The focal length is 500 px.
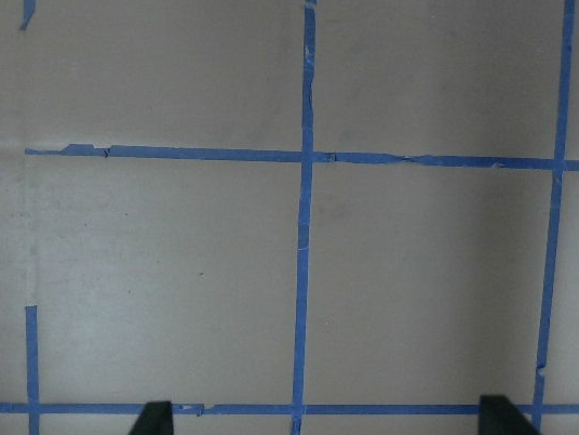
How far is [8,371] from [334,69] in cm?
40.7

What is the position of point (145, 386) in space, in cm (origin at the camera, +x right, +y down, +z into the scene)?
(-13.5, 15.9, 46.7)

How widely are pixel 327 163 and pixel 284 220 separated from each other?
65 millimetres

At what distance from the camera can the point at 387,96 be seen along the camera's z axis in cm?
46.1

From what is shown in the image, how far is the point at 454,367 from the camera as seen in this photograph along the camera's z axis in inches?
19.10

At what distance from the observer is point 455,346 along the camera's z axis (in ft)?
1.586

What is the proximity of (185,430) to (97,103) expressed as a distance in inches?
12.29

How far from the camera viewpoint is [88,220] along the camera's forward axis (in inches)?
17.81

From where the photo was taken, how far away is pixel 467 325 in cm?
48.3

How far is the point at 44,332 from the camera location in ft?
1.501

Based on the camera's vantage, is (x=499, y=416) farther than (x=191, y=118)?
No

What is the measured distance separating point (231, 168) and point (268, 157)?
35 mm

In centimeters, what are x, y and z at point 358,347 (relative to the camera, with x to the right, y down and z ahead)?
(6.5, 12.4, 47.8)

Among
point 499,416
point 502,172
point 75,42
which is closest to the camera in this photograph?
point 499,416

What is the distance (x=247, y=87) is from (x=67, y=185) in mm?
184

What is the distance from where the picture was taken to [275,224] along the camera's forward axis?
0.463m

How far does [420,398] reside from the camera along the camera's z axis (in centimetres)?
48.5

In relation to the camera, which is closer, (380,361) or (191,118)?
(191,118)

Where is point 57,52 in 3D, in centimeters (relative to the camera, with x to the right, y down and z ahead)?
(-20.2, -14.4, 44.0)

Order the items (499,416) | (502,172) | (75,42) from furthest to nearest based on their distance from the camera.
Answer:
(502,172)
(75,42)
(499,416)

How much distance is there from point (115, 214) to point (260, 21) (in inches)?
8.52

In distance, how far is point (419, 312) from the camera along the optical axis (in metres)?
0.479

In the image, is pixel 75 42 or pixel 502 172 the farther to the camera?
pixel 502 172
